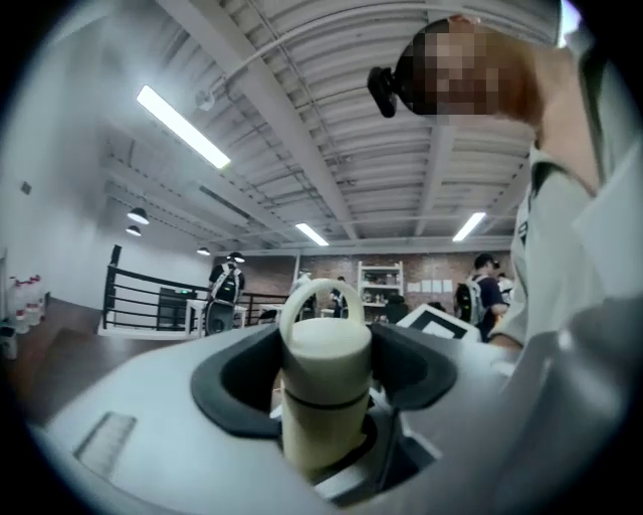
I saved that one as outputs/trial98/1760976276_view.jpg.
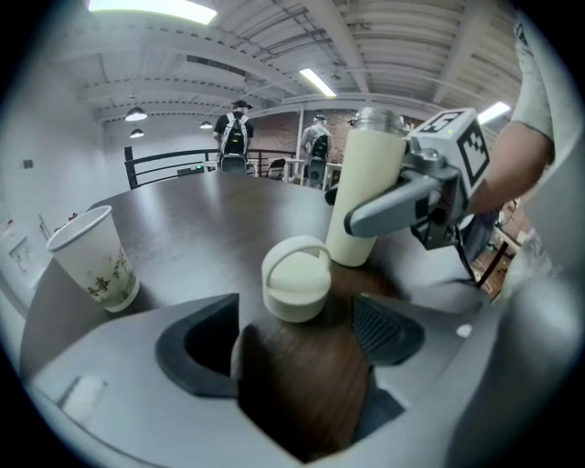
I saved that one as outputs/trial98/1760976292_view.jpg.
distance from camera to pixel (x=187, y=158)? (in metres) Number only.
4.44
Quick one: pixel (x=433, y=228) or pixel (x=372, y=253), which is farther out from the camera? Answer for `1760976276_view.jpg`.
pixel (x=372, y=253)
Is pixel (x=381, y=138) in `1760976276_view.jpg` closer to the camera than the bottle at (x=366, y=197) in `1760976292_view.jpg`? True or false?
False.
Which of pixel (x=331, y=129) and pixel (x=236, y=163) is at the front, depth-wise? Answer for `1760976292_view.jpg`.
pixel (x=236, y=163)
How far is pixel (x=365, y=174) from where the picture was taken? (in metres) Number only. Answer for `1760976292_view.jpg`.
0.12
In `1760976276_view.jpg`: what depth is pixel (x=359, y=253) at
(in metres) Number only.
4.20
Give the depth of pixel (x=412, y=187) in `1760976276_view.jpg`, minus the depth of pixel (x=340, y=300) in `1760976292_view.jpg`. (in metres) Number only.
2.11
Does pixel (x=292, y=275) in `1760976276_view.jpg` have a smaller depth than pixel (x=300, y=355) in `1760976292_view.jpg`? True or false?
False.
